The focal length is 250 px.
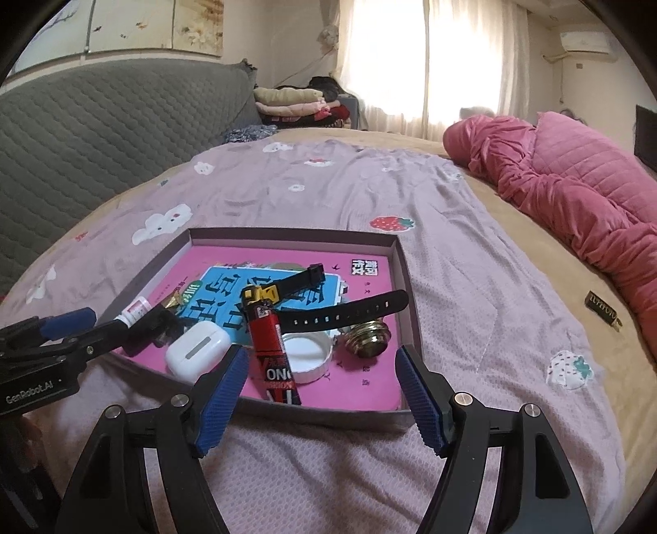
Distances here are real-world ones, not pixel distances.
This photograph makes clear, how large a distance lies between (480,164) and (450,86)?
84.04 inches

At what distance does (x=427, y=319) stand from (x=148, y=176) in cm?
103.4

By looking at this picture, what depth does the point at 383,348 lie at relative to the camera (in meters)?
0.19

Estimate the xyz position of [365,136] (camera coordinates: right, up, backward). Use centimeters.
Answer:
(23.8, 83.7, -127.6)

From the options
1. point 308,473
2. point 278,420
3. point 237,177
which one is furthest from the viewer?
point 237,177

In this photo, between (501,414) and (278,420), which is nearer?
(501,414)

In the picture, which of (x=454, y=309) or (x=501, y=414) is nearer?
(x=501, y=414)

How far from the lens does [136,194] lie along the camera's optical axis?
1.894 feet

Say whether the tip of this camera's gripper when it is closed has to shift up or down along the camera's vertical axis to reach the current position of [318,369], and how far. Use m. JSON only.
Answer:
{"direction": "down", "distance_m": 0.027}

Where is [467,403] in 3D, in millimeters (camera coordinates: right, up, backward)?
(48, -41, -69)

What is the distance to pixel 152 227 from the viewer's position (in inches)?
15.86

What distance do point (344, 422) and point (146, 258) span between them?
0.37 m

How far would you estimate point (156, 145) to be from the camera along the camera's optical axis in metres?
0.75

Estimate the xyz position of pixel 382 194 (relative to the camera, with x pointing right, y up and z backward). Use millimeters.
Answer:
(123, 182, -500)

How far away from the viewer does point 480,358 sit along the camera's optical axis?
20.1 cm

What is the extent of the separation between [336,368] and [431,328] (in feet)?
0.35

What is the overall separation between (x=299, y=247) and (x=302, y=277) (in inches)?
3.24

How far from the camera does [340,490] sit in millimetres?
123

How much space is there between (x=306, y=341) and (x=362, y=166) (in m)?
0.60

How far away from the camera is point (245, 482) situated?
12.6 centimetres

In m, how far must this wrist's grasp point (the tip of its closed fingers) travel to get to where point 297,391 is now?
0.05

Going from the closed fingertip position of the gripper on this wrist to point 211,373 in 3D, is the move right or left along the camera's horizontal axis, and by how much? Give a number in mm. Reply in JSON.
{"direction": "left", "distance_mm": 46}

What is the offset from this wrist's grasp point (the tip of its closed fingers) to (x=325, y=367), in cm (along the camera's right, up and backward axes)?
(0.0, -2.8, -5.4)

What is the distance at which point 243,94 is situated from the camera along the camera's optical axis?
1291mm

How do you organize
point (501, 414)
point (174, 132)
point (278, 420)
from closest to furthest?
point (501, 414) < point (278, 420) < point (174, 132)

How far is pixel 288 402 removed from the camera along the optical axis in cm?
15.5
